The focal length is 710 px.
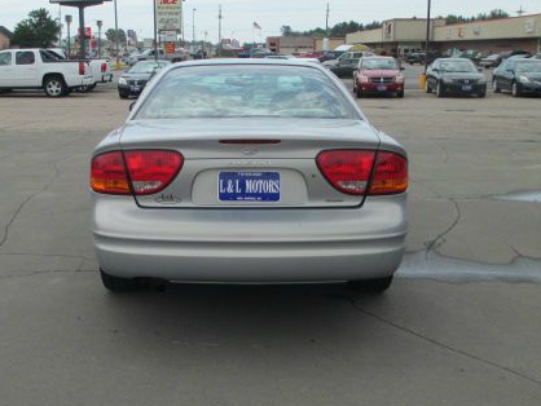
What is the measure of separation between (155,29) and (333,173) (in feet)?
153

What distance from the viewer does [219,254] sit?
3.71m

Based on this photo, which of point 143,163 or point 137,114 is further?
point 137,114

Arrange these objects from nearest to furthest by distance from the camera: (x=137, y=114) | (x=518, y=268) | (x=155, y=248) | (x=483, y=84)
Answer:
1. (x=155, y=248)
2. (x=137, y=114)
3. (x=518, y=268)
4. (x=483, y=84)

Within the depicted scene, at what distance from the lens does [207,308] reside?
15.2 ft

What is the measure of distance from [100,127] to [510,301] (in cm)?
1200

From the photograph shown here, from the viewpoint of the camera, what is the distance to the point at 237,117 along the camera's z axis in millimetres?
4420

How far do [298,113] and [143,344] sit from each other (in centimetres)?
177

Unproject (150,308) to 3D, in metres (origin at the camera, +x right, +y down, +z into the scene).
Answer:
(-0.78, 0.68, 4.59)

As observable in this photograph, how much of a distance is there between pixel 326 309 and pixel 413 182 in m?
4.78

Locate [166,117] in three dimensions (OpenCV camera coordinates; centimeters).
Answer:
(-68, -56, 457)

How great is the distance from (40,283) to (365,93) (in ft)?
75.3

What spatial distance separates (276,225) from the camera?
3.77 metres

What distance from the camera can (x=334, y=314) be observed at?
181 inches

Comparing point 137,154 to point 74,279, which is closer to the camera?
point 137,154

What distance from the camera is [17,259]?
5.60 m

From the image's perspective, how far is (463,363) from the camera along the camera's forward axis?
3.92 metres

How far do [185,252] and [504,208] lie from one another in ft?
16.1

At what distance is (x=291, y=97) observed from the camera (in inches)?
193

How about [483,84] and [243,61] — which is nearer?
[243,61]

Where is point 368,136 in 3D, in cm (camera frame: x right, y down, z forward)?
(55, -38, 408)

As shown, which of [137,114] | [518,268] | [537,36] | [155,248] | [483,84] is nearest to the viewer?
[155,248]

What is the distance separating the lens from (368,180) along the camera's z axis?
13.0ft
